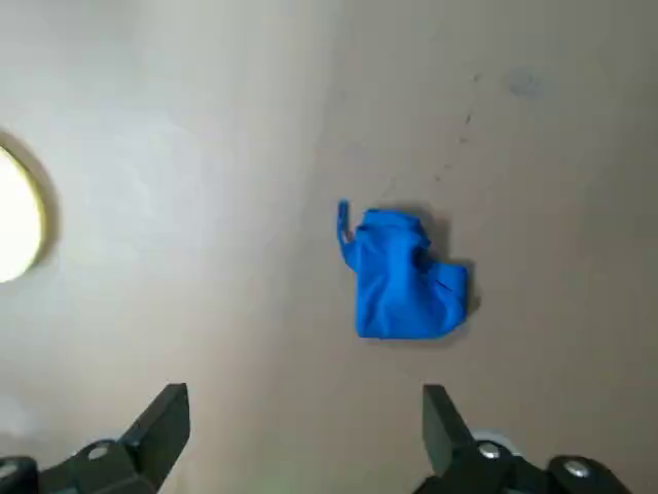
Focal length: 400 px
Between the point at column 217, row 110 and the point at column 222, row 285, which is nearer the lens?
The point at column 217, row 110.
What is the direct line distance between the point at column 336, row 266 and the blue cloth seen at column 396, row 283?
6.8 cm.
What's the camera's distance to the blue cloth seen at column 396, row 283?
39.9 cm.
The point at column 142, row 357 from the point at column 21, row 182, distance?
24.8 cm.
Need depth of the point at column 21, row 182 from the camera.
44.7 cm.
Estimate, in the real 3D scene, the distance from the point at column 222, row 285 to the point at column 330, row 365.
15.7 cm.
